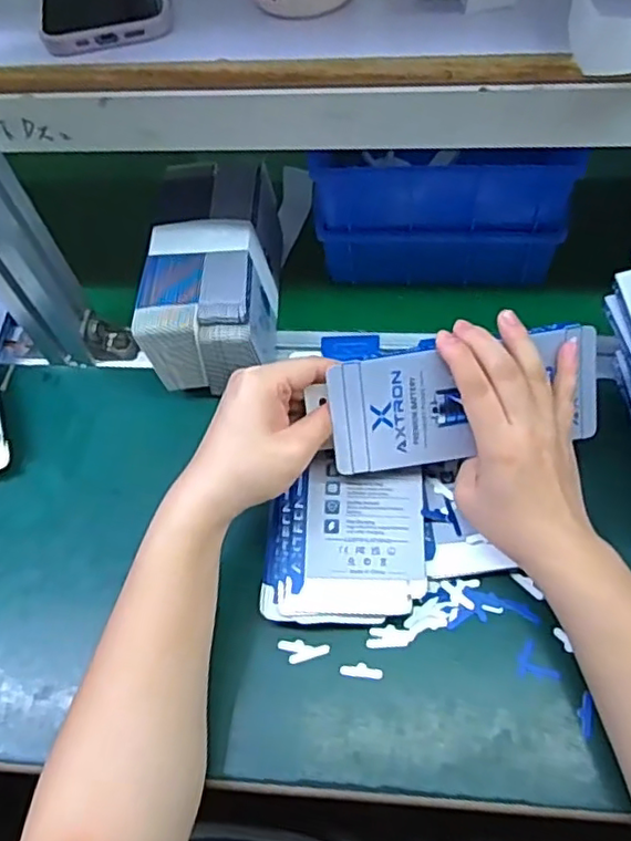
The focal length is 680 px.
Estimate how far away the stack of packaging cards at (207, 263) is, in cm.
54.0
